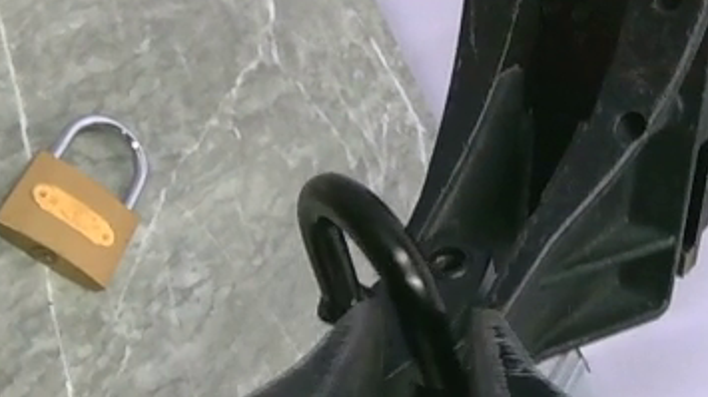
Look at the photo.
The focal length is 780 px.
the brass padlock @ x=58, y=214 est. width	65 millimetres
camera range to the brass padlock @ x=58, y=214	413 millimetres
